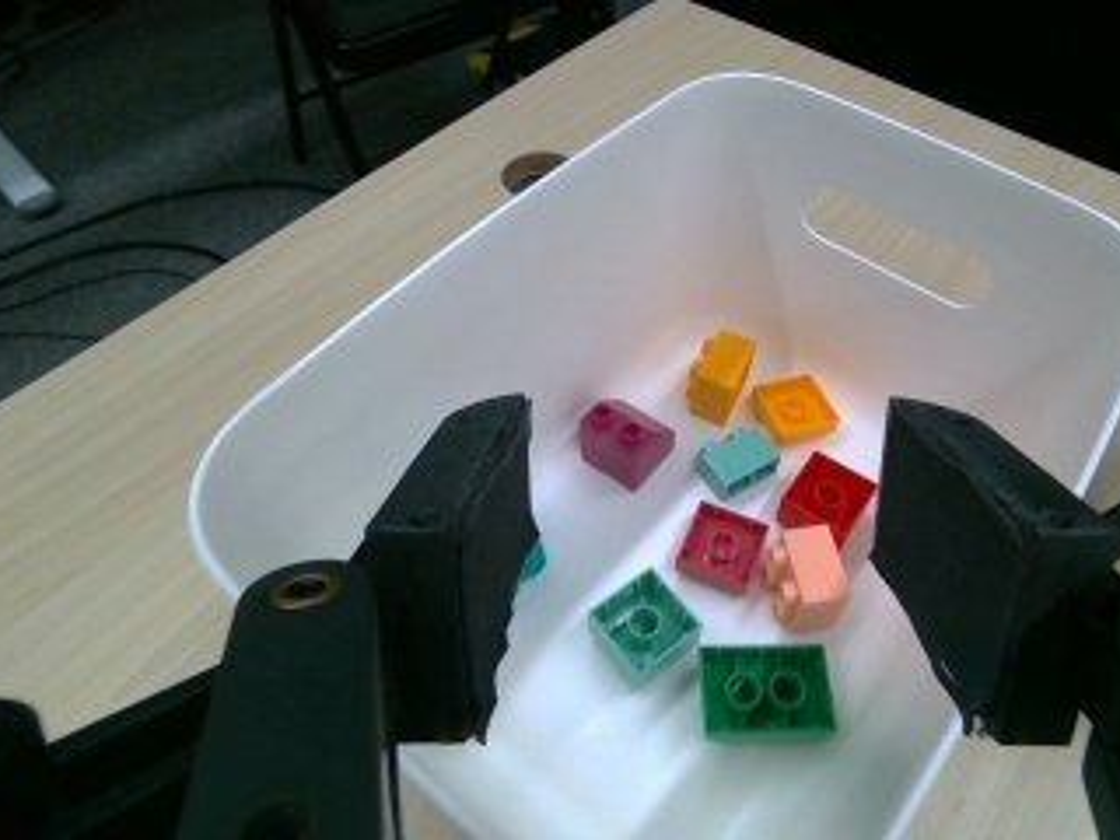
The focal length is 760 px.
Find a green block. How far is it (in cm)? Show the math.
Position in the image: (764, 684)
Edges: (701, 693), (831, 693)
Span in pixels = 831 - 701 = 130 px
Physical span ≈ 4.7 cm
Depth = focal length * physical span / span in pixels = 760 * 4.7 / 130 = 27.5 cm
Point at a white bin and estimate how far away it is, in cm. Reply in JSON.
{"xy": [764, 215], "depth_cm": 33.8}
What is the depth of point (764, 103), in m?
0.298
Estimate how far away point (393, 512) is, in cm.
7.6
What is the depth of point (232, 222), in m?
1.429
